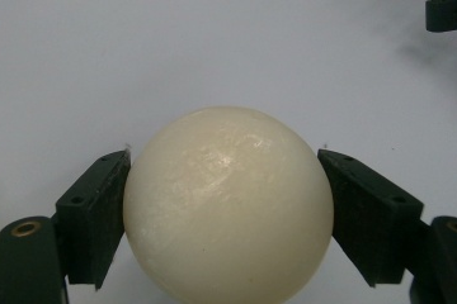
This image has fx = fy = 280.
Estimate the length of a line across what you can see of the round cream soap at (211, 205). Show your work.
Real span ≈ 6.2 cm
Edges: (125, 205), (331, 205)
Span in pixels = 331 - 125 = 206 px
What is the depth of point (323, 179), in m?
0.08
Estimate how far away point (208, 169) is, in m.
0.08
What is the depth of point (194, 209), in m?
0.07
